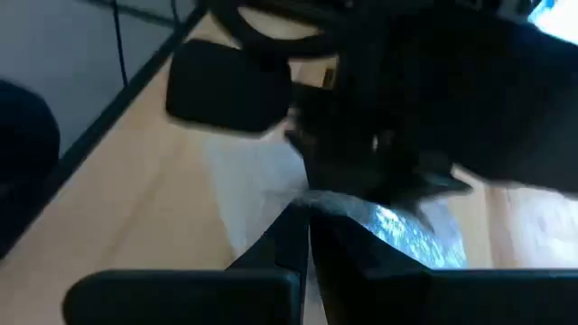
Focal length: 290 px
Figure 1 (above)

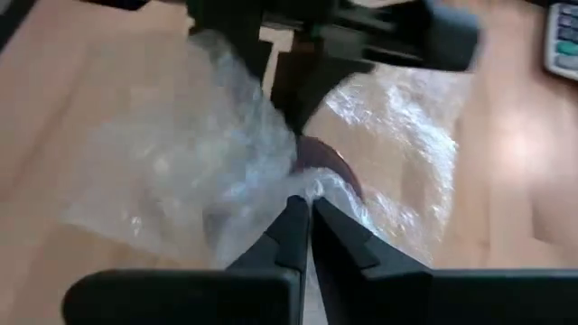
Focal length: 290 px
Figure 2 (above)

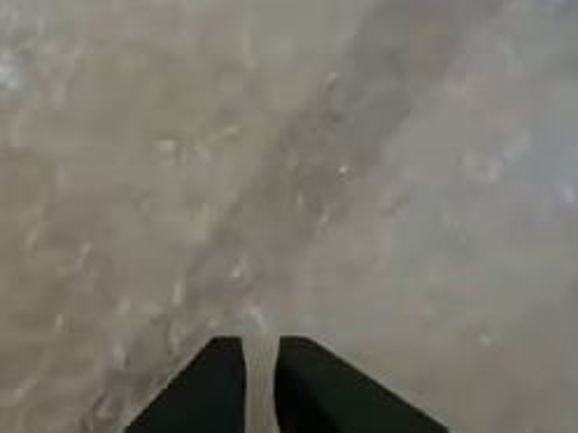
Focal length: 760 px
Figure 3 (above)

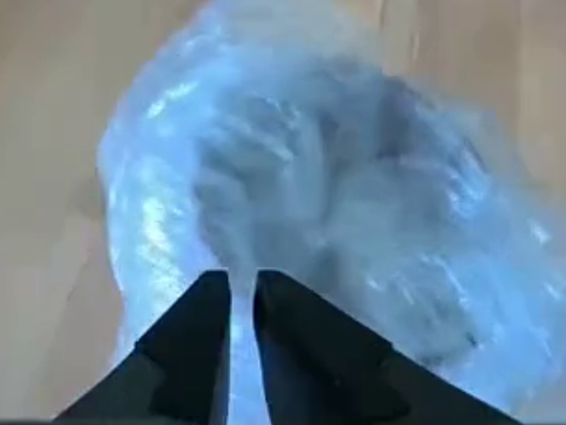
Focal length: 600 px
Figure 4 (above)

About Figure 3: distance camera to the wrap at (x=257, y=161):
12.0 centimetres
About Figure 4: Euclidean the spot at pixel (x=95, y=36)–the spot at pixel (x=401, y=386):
25.0 centimetres
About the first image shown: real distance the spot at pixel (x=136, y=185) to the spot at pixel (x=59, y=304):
8.8 centimetres
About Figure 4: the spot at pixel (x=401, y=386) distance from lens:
6.8 centimetres
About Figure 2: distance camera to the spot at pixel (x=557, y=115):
29.6 centimetres
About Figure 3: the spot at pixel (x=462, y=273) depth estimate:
12.8 centimetres
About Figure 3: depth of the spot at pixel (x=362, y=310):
12.1 centimetres
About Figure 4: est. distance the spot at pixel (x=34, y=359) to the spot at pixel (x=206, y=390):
16.5 centimetres
